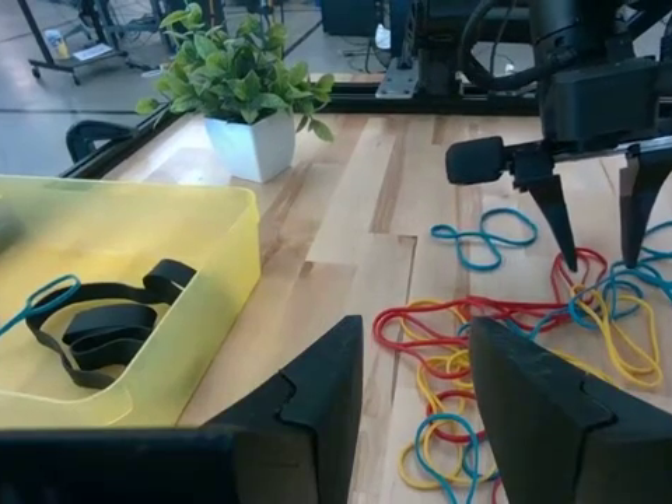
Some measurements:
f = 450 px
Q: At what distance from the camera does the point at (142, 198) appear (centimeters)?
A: Around 36.3 cm.
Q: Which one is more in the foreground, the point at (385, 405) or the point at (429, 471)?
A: The point at (429, 471).
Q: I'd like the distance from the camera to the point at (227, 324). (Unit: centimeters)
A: Around 31.0 cm.
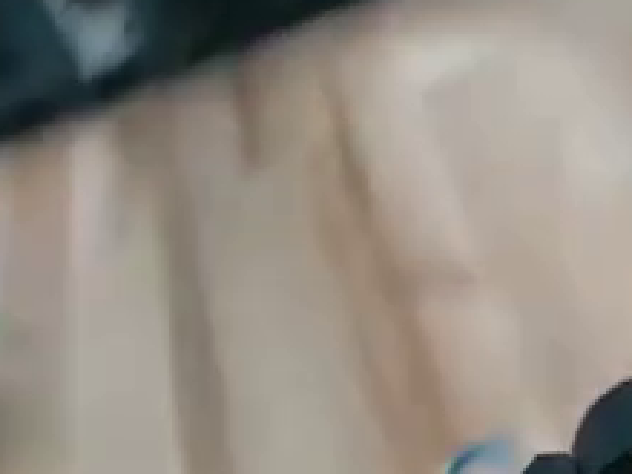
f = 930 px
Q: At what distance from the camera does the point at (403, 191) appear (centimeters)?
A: Around 39.8 cm.
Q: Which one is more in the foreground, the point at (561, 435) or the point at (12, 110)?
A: The point at (561, 435).
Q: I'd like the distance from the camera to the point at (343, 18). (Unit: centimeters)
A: Around 49.2 cm.
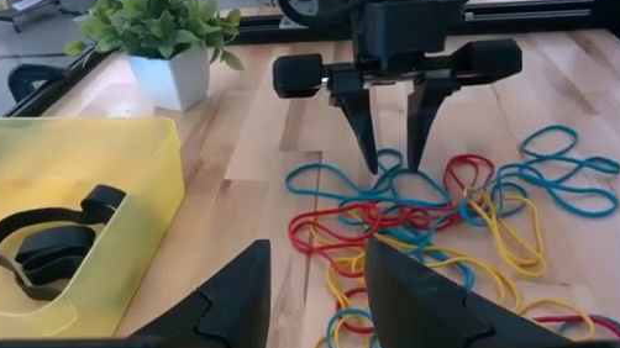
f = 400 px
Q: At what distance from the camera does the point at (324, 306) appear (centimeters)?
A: Around 25.0 cm.
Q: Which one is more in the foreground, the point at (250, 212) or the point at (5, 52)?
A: The point at (250, 212).
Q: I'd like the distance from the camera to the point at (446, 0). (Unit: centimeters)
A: Around 25.2 cm.
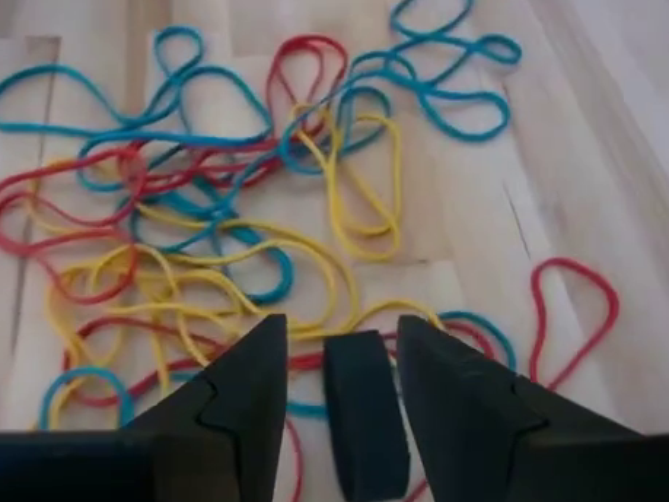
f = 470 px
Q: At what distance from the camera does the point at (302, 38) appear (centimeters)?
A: Around 24.7 cm.
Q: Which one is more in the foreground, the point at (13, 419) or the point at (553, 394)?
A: The point at (553, 394).
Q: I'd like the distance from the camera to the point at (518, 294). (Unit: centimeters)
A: Around 20.0 cm.
